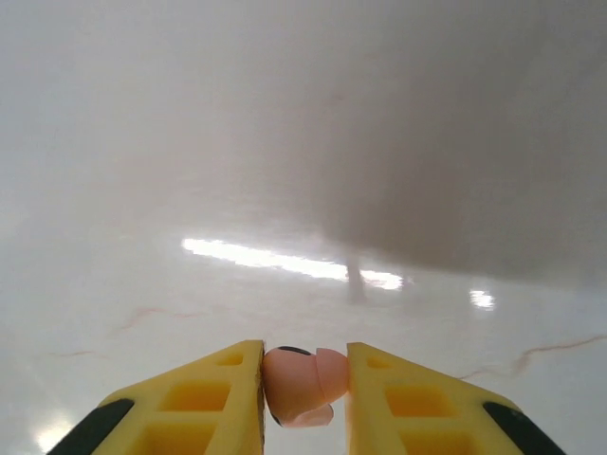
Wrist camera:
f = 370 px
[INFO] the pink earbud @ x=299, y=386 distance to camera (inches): 3.3
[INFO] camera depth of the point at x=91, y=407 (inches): 7.9
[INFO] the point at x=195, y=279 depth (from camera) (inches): 5.4
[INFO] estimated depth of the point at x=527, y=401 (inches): 4.6
